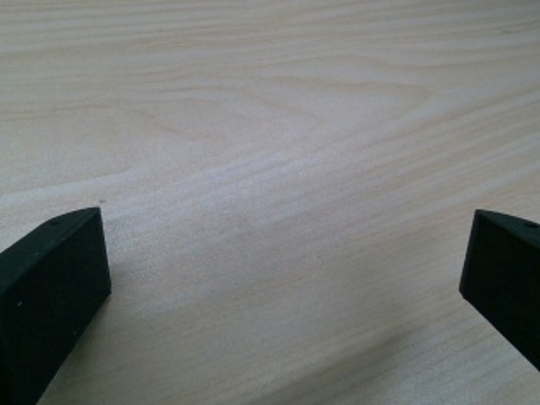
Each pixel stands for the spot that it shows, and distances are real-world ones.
> Let me check the distance from point 265,172 to point 286,243.
0.037 metres
> Point 323,169 is less than 0.099 metres from camera, true? (Y/N)
N
> Tell me the distance from the viewpoint to point 265,172.
0.173 metres
> Which one is closer to the lens, point 375,88 or point 286,243, in this image?
point 286,243
> How far away does point 26,117 sit from the point where this was shot?
0.161 metres
> Along the viewing direction, how far away is point 122,56?
0.193 metres
